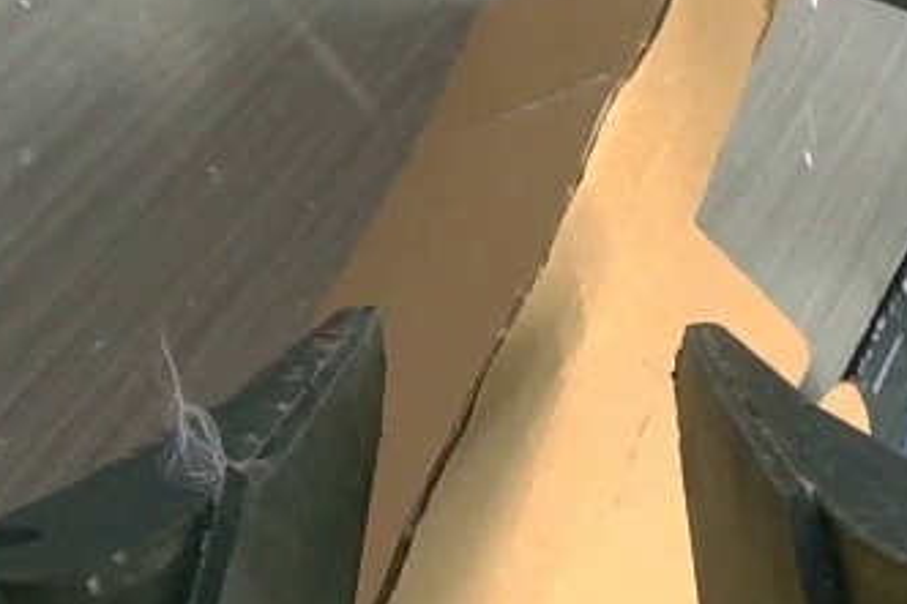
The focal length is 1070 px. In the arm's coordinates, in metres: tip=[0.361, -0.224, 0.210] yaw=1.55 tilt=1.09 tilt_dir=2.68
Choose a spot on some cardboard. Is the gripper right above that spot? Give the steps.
Cardboard: pixel (536, 263)
Going straight down, the gripper lands at: (518, 323)
Gap right in the picture: about 0.008 m
Gap up in the picture: about 0.008 m
Picture right, in the arm's axes = (cos(yaw), sin(yaw)) = (cos(1.55), sin(1.55)) = (0.021, 1.000)
Picture up, in the arm's axes = (-sin(yaw), cos(yaw)) = (-1.000, 0.021)
Move = gap right * picture right + gap up * picture up = 0.008 * (0.021, 1.000) + 0.008 * (-1.000, 0.021) = (-0.008, 0.008) m
Target = tip + move = (0.361, -0.224) + (-0.008, 0.008) = (0.353, -0.216) m
Length of the move = sqrt((-0.008)^2 + 0.008^2) = 0.011 m
Lined up (within 0.02 m)? 0.011 < 0.02, so yes
